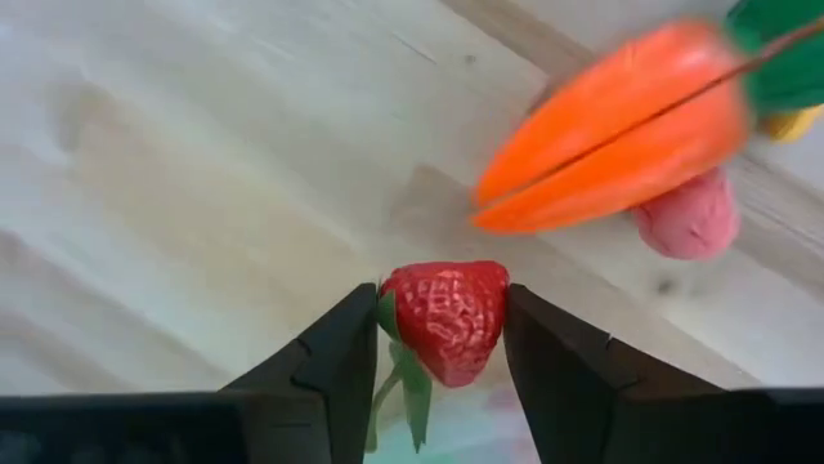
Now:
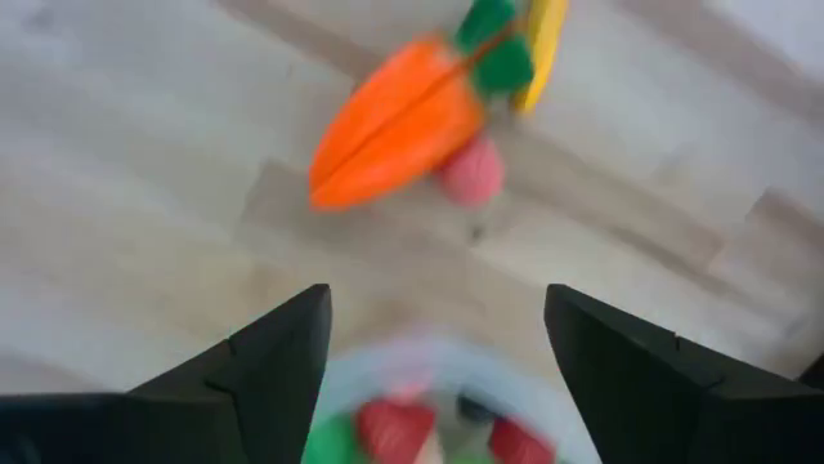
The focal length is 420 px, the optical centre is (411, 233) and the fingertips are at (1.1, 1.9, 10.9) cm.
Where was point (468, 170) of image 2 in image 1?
[696, 217]
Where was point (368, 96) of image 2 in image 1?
[580, 96]
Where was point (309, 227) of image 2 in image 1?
[456, 249]
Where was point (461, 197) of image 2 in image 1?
[672, 249]
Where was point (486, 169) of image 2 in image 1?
[720, 220]
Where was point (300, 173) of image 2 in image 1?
[458, 186]
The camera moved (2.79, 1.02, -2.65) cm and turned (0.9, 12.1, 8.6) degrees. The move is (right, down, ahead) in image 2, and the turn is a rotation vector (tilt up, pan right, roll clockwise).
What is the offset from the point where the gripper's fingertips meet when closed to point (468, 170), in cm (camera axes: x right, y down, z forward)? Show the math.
In image 1: (696, 217)
Lens distortion: small
With the camera's turn undone = (696, 217) rotated by (-0.9, -12.1, -8.6) degrees = (577, 193)
Shift in x = 577 − 468 = 109 px
Pixels from centre = 577 − 411 = 166 px
Depth = (focal length × move right − pixels from centre × move ahead) ÷ shift = (420 × 2.79 − 166 × (-2.65)) ÷ 109 = (1171.8 − (-439.9)) ÷ 109 = 1611.7 ÷ 109 = 14.8 cm
Right of the camera = (x − centre x) × depth ÷ focal length = (468 − 411) × 14.8 ÷ 420 = 2.0 cm
Down from the camera = (y − centre y) × depth ÷ focal length = (170 − 233) × 14.8 ÷ 420 = -2.2 cm
Offset = (right, down, depth) − fingertips = (2.0, -2.2, 14.8) − (1.1, 1.9, 10.9) = (0.9, -4.1, 3.9) cm
Between the fingers? no
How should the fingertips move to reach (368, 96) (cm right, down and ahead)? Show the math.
In image 1: (580, 96)
Lens distortion: small
With the camera's turn undone = (580, 96) rotated by (-0.9, -12.1, -8.6) degrees = (463, 94)
Shift in x = 463 − 368 = 95 px
Pixels from centre = 463 − 411 = 52 px
Depth = (focal length × move right − pixels from centre × move ahead) ÷ shift = (420 × 2.79 − 52 × (-2.65)) ÷ 95 = (1171.8 − (-137.8)) ÷ 95 = 1309.6 ÷ 95 = 13.8 cm
Right of the camera = (x − centre x) × depth ÷ focal length = (368 − 411) × 13.8 ÷ 420 = -1.4 cm
Down from the camera = (y − centre y) × depth ÷ focal length = (96 − 233) × 13.8 ÷ 420 = -4.5 cm
Offset = (right, down, depth) − fingertips = (-1.4, -4.5, 13.8) − (1.1, 1.9, 10.9) = (-2.5, -6.4, 2.9) cm
Between the fingers? no
